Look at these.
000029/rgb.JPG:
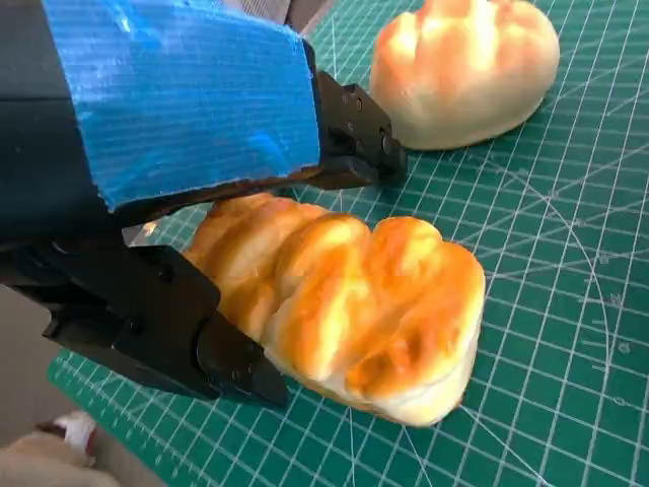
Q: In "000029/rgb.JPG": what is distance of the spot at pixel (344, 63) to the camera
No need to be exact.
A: about 248 mm
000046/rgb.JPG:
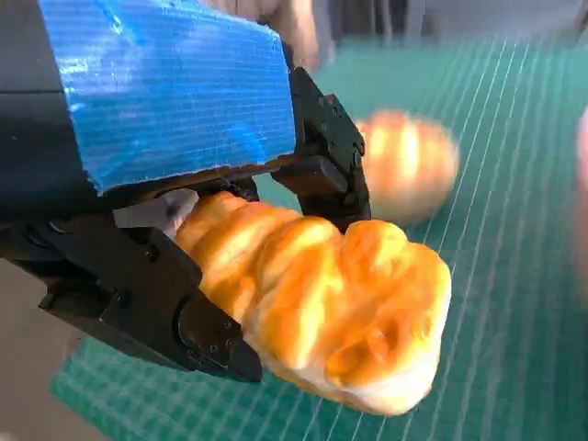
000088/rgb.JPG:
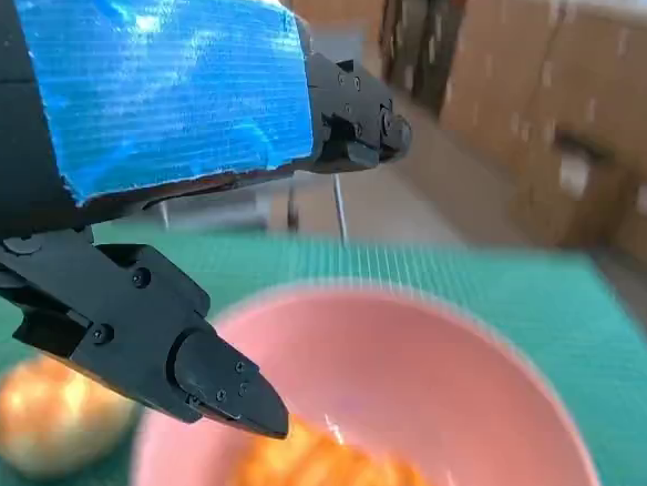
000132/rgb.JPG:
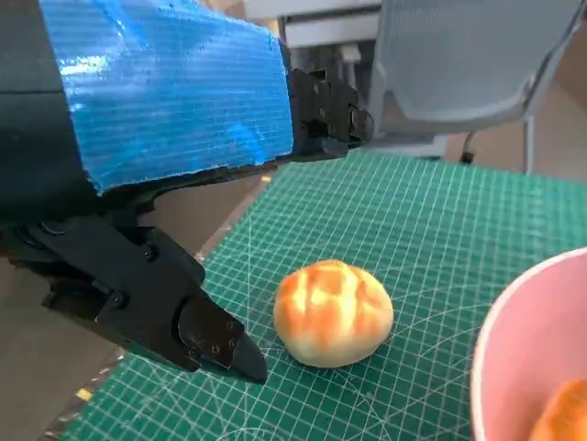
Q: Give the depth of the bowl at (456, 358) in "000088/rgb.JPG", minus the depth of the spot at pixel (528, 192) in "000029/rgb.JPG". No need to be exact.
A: 133 mm
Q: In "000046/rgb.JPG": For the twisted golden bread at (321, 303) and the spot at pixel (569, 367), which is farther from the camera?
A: the spot at pixel (569, 367)
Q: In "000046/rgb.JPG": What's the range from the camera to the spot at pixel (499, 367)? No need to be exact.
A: about 160 mm
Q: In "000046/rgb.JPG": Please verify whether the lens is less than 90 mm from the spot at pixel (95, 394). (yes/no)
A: no
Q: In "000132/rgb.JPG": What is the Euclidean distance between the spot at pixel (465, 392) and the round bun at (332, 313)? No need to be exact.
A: about 93 mm
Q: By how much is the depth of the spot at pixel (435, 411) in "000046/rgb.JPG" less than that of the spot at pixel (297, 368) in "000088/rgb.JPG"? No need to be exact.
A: 135 mm
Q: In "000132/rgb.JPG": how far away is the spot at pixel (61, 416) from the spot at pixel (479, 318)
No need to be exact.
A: about 286 mm
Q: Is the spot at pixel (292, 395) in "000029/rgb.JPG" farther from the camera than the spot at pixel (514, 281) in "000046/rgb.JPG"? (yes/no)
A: no
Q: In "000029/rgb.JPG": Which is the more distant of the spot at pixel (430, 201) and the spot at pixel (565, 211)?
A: the spot at pixel (430, 201)
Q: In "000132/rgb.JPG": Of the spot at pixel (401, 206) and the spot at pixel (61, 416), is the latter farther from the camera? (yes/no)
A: no
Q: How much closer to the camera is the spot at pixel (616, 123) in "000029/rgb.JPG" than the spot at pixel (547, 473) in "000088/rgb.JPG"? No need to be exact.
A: 69 mm
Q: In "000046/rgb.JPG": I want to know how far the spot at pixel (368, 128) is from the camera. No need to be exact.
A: about 216 mm
